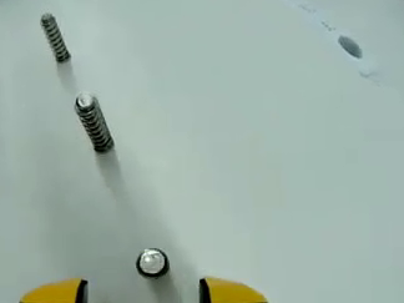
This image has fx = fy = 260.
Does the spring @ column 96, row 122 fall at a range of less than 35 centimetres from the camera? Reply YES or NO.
YES

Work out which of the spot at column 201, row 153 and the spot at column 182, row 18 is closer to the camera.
spot at column 201, row 153

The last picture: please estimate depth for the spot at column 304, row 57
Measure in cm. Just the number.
27.2

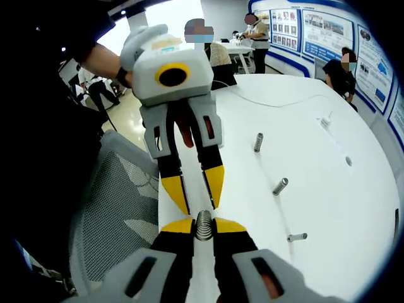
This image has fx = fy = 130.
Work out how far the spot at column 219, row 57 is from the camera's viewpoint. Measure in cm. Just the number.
79.7

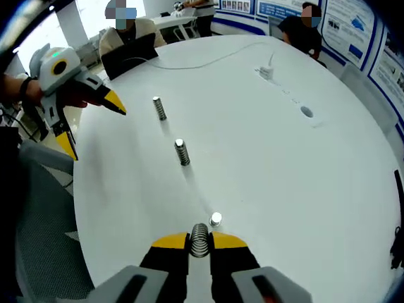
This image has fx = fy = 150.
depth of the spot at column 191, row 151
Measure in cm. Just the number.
26.2

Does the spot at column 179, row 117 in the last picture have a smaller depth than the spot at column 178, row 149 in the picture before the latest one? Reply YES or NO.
YES

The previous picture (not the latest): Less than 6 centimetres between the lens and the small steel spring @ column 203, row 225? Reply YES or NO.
NO

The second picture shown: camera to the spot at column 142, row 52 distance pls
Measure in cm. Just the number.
7.8

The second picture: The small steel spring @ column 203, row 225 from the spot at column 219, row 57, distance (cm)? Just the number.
107.4

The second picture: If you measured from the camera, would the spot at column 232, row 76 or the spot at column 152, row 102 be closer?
spot at column 152, row 102

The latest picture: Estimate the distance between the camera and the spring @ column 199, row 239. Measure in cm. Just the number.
10.0

